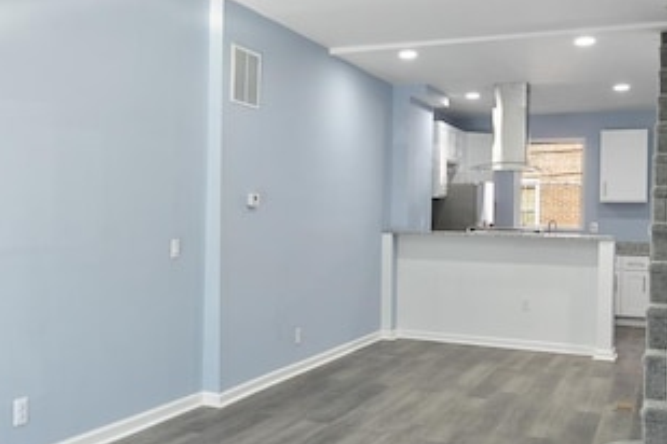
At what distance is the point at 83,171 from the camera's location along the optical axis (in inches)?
143

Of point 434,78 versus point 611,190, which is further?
point 611,190

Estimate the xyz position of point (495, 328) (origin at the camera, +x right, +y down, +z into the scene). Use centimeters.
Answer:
(151, 102, 732)

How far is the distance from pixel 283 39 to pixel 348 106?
1.32 metres

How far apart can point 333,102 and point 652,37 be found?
7.95 ft

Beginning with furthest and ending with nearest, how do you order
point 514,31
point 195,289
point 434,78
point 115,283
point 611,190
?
point 611,190 → point 434,78 → point 514,31 → point 195,289 → point 115,283

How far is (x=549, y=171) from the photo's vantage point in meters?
10.3

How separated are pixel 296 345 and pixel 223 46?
2.41 metres

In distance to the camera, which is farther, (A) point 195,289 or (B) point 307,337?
(B) point 307,337

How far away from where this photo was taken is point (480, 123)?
10.6 metres

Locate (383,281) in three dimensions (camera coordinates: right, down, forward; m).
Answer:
(0.47, 0.60, 7.54)

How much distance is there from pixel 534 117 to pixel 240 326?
639cm

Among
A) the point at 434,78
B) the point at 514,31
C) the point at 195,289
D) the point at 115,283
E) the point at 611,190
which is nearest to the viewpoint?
the point at 115,283

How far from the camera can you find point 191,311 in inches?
180

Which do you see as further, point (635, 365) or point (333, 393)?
point (635, 365)

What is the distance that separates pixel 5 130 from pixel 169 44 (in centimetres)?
142

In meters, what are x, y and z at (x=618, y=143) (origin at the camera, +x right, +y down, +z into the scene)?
(3.40, -0.96, 9.45)

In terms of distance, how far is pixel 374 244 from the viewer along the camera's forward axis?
737 centimetres

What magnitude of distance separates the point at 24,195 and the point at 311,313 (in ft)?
10.3

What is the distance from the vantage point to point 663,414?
3.50 meters

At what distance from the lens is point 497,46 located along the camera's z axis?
6028 mm

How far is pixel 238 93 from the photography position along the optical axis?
4.88 meters

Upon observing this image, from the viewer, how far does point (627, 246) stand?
29.3ft
